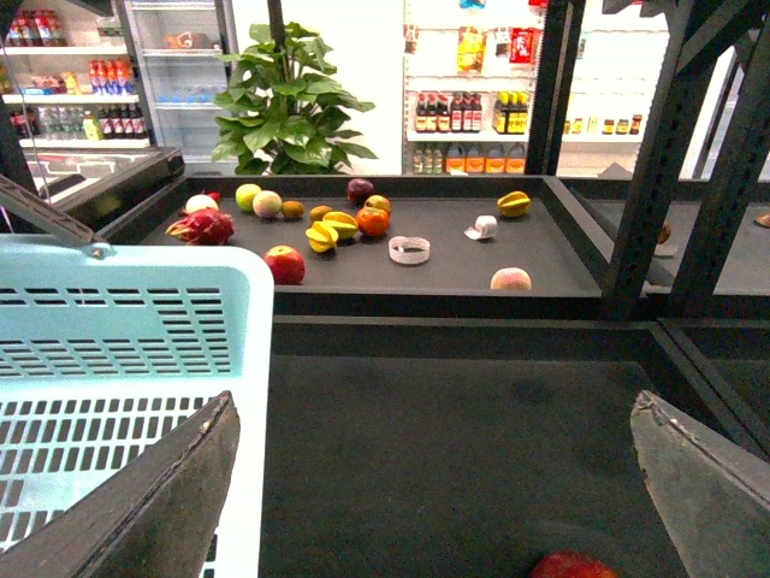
**How far is the basket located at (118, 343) from the end of the gripper fingers? [m]**
0.411 m

